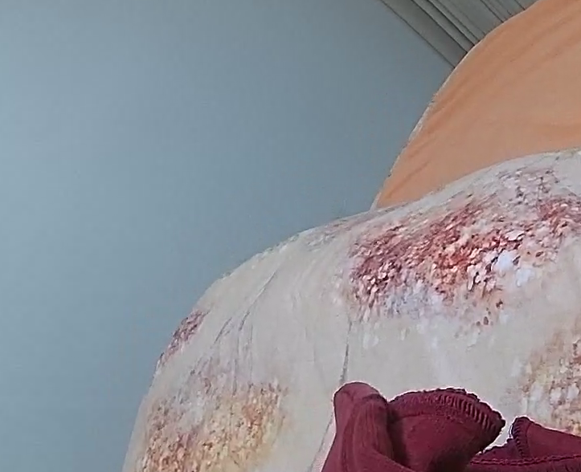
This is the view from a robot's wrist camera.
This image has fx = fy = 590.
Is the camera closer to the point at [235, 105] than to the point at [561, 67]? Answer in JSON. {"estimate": false}
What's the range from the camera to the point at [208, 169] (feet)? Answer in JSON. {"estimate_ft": 5.9}
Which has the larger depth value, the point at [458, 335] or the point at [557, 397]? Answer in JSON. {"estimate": "point at [458, 335]"}
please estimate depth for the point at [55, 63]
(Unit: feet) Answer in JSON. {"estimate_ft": 5.5}
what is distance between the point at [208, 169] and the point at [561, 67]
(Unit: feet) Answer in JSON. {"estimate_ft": 4.0}
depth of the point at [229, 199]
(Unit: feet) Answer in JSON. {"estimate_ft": 5.9}
